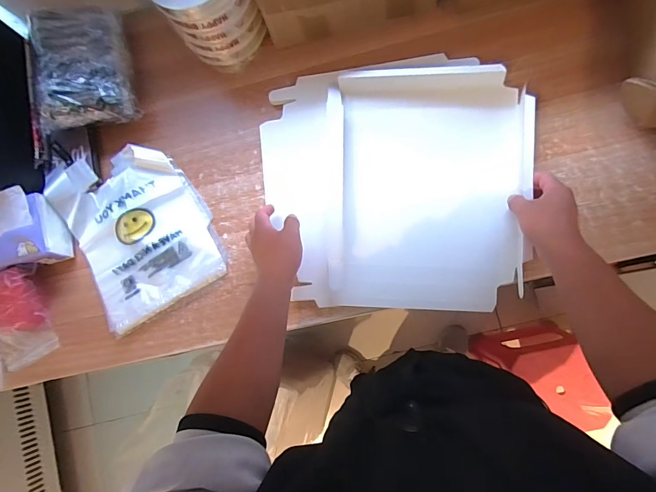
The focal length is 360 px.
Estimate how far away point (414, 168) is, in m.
0.501
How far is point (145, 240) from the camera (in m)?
0.570
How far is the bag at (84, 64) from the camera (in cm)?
58.8
